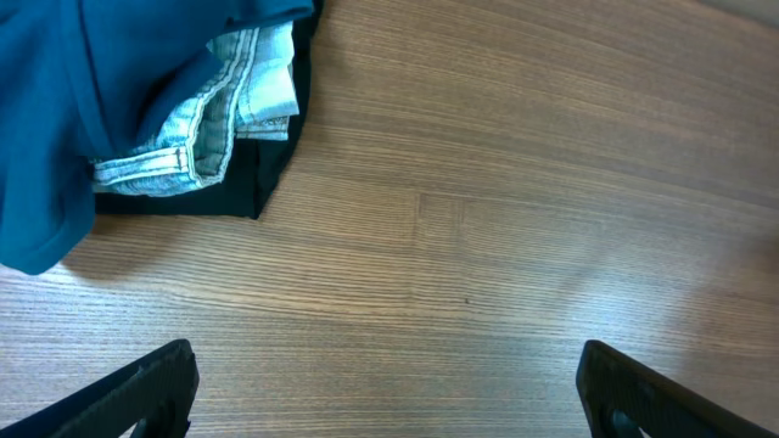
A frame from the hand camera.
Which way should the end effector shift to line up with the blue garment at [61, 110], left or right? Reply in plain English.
left
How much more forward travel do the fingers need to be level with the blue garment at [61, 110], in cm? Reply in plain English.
Looks like 9.0 cm.
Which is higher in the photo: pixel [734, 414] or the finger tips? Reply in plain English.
The finger tips are higher in the photo.
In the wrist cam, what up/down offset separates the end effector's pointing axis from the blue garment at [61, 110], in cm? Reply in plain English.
Offset is 4.3 cm up.
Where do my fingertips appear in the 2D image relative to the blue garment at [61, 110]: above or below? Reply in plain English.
In the 2D image, the fingertips are below the blue garment at [61, 110].
